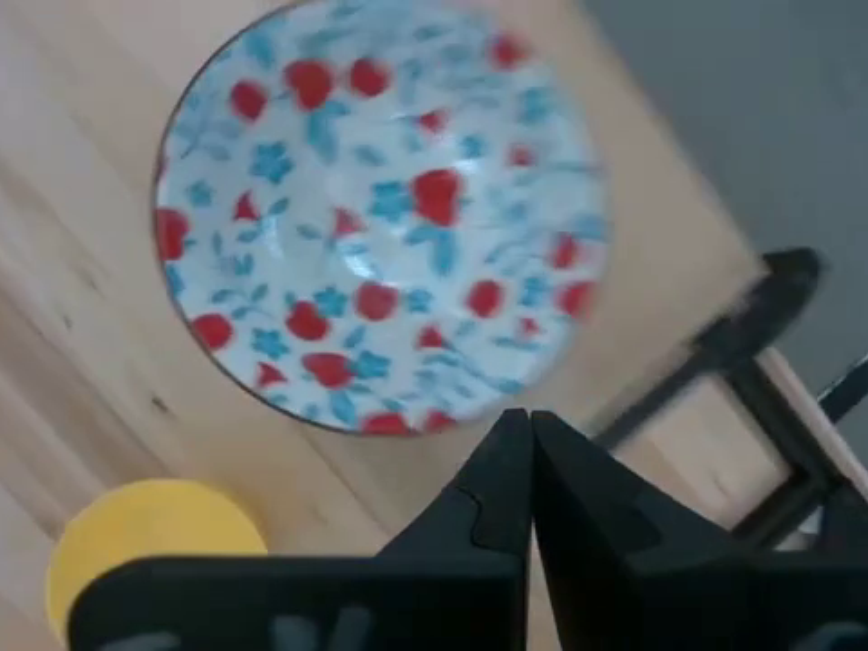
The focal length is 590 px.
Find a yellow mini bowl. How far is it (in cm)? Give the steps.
Pixel: (163, 516)
Edge pixels: (45, 583), (233, 502)
Span in pixels = sqrt((233 - 45)^2 + (583 - 502)^2) = 205 px
Actual span ≈ 10.6 cm
Depth = focal length * actual span / span in pixels = 590 * 10.6 / 205 = 30.5 cm
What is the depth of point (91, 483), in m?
0.361
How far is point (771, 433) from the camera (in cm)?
42.7
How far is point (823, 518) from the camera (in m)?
0.430
